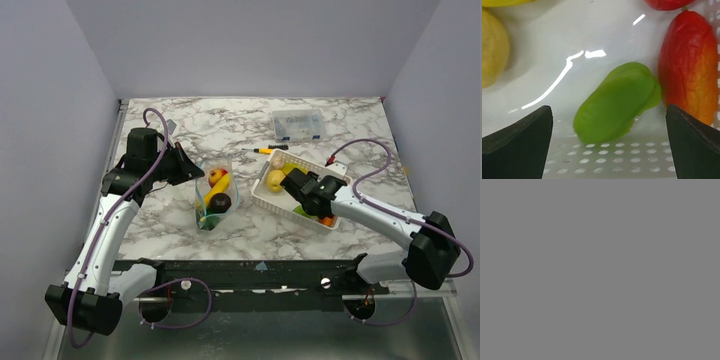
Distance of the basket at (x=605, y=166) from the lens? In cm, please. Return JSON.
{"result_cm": 19.9}
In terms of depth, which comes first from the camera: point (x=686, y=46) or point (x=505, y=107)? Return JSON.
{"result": "point (x=686, y=46)"}
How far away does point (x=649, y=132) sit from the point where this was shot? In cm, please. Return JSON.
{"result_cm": 25.2}
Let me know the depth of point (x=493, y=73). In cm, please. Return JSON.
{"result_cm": 21.8}
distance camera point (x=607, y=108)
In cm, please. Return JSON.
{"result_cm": 20.4}
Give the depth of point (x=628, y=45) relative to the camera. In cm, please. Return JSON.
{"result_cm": 24.0}
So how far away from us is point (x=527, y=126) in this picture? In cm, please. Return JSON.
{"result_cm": 11.2}
